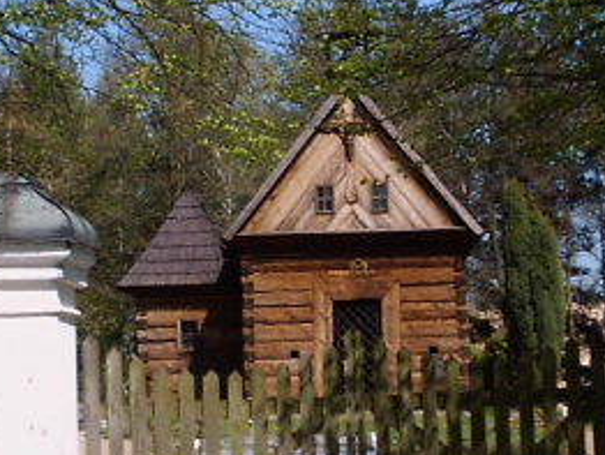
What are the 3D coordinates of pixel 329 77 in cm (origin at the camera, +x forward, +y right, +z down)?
(1257, 23, -129)

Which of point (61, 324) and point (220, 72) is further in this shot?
point (220, 72)

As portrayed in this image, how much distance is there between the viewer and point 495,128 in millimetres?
13501

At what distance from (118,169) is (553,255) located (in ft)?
39.9

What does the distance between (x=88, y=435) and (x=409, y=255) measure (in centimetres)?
1710

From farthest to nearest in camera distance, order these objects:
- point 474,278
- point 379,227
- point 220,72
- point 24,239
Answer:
point 474,278, point 379,227, point 220,72, point 24,239

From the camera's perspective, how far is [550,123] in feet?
42.6

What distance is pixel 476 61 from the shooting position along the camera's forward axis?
12.3 metres

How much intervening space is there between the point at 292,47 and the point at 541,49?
2543 millimetres

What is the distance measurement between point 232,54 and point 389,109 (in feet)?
6.26

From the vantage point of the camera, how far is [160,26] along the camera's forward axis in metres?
13.1

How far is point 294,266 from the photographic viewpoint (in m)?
24.6

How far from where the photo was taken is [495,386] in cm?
792

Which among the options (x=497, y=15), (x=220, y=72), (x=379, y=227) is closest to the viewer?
(x=497, y=15)

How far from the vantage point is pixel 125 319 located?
41.9 meters

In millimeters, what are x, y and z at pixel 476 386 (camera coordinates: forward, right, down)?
(7892, 950, 869)

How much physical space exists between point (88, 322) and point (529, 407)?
32.4 metres

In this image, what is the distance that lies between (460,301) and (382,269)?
56.5 inches

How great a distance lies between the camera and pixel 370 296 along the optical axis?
971 inches

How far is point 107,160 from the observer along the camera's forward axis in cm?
3662

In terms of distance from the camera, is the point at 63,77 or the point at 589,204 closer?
the point at 63,77

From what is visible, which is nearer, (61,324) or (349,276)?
(61,324)

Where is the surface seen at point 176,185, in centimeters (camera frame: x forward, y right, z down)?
(4082, -353, -116)
